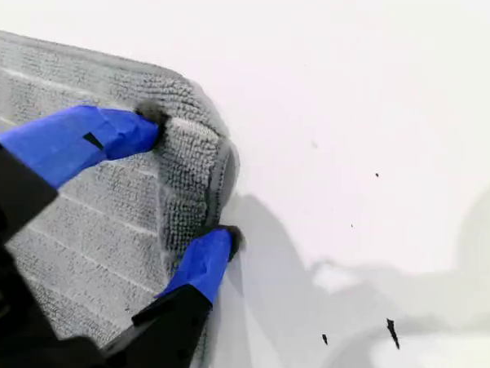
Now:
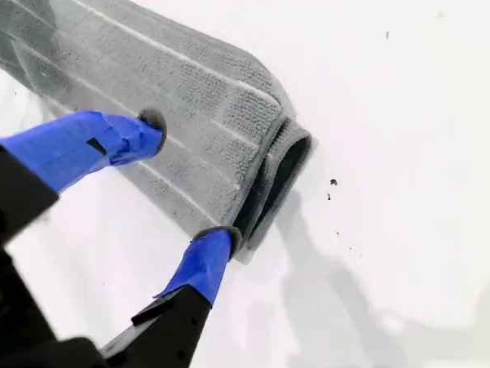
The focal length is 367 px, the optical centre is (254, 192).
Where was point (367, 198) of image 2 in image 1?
out of view
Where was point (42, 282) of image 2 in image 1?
out of view
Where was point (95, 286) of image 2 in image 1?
out of view
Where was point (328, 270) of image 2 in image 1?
out of view
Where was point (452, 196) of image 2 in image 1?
out of view
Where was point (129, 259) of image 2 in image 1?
out of view
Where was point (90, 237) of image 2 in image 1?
out of view
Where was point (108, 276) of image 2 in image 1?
out of view
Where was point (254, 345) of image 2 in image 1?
out of view
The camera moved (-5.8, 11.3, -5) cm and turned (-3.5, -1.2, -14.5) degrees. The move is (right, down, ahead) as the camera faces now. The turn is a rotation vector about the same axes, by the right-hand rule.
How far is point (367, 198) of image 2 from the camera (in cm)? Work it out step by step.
Same point in image 1: out of view, so can't triangulate
Estimated depth ≈ 18.6 cm
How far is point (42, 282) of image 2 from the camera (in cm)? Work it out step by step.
Same point in image 1: out of view, so can't triangulate
Estimated depth ≈ 36.5 cm
